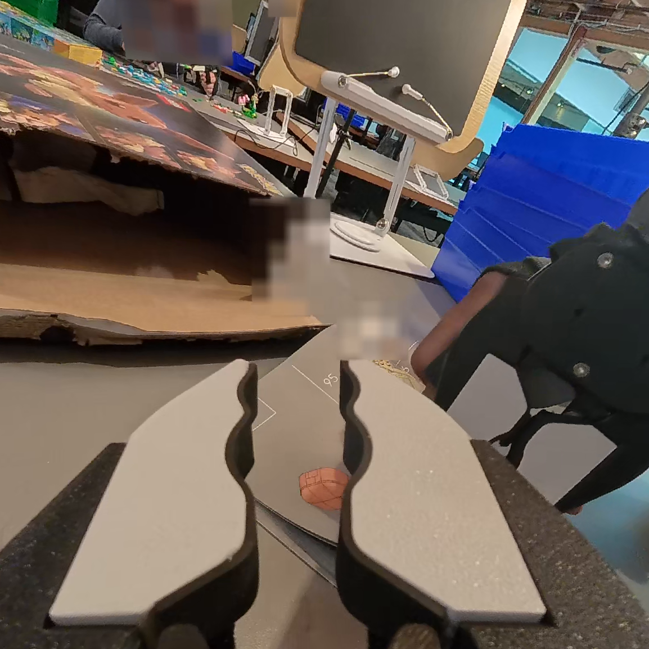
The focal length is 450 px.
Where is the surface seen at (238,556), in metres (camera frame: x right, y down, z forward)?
(-0.014, 0.037, 0.065)

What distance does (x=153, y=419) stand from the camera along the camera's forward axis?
9.7 centimetres

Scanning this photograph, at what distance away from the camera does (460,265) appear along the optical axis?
63.6 cm

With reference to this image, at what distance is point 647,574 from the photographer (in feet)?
0.933

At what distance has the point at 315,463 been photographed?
23.3cm

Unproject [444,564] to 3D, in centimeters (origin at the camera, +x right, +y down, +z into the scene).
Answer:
(1.8, 3.7, 6.5)

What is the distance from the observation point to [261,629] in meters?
0.151

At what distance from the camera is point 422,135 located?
667 millimetres

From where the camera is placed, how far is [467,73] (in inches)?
26.80

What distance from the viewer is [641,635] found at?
2.22 inches

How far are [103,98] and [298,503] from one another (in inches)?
14.19

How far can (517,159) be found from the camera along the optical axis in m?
0.592

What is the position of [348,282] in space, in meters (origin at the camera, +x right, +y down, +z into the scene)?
(0.024, -0.040, 0.515)
